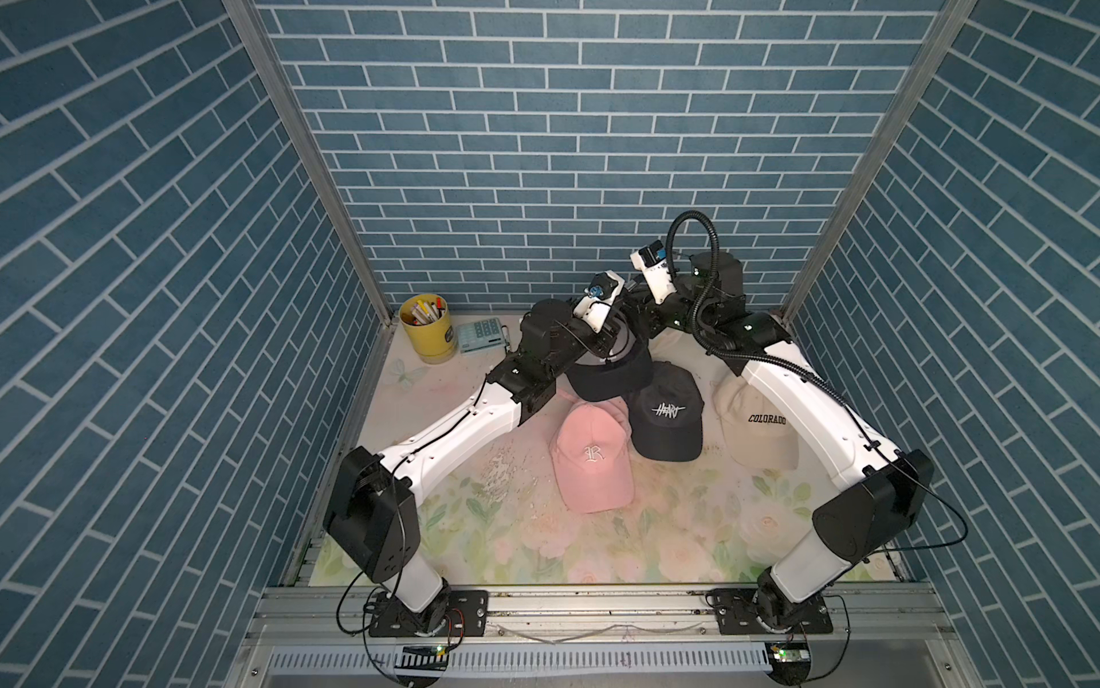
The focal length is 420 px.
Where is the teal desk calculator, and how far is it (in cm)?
(474, 336), 114.9 cm
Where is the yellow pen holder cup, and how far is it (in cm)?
(426, 319), 107.8 cm
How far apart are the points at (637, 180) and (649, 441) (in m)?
0.598
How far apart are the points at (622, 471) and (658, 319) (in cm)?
39.4
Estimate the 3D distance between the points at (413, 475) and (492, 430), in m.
0.117
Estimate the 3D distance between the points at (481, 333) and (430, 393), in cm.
21.1
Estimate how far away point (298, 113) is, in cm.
83.1
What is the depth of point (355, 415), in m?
1.066
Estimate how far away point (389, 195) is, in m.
0.987
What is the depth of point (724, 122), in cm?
86.2
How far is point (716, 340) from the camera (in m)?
0.568
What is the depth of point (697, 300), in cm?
58.3
